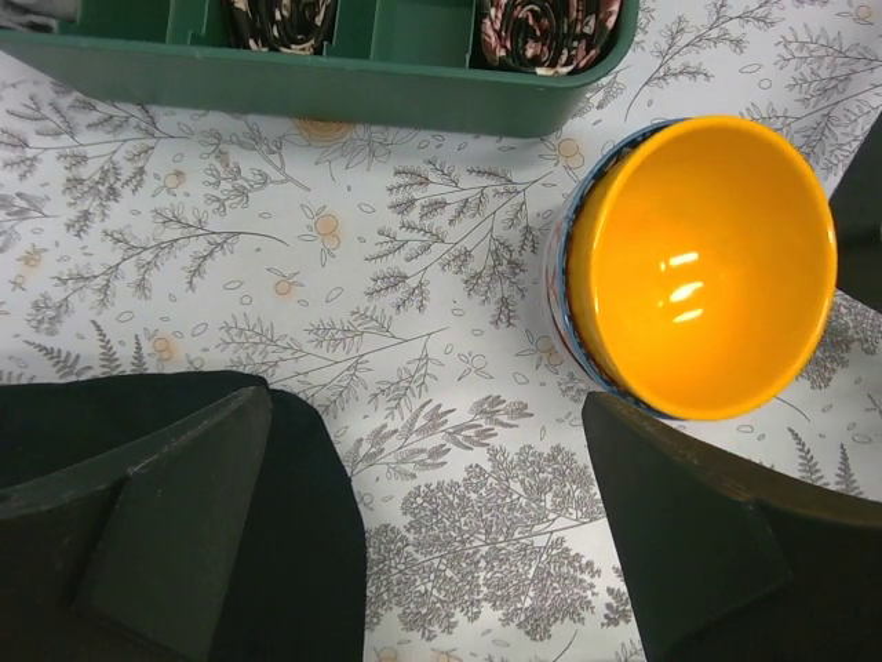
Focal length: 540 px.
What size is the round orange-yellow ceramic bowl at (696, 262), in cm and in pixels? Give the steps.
Real size ≈ 10.9 cm
Edge pixels: (681, 418), (706, 117)
Apparent size = sqrt((706 - 681)^2 + (418 - 117)^2) = 302 px
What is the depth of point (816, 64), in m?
0.285
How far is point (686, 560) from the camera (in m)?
0.091
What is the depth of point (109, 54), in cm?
23.0
